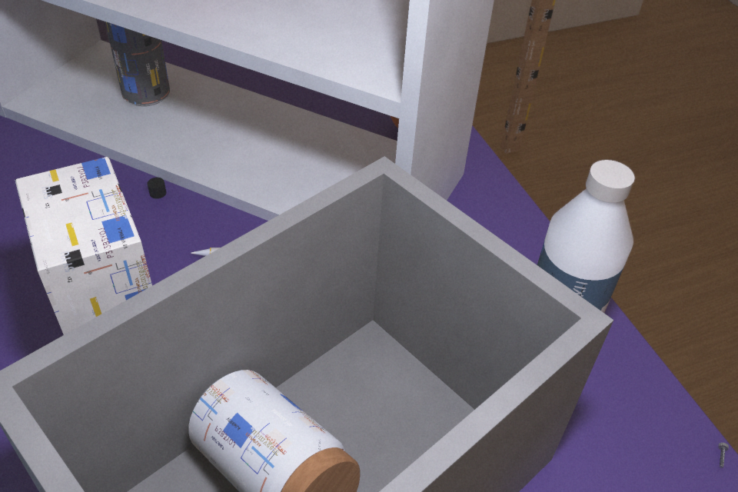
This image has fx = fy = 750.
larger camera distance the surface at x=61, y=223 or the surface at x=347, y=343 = surface at x=347, y=343
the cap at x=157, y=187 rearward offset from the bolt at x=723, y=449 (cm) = 16.5
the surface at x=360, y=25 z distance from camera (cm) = 64.6
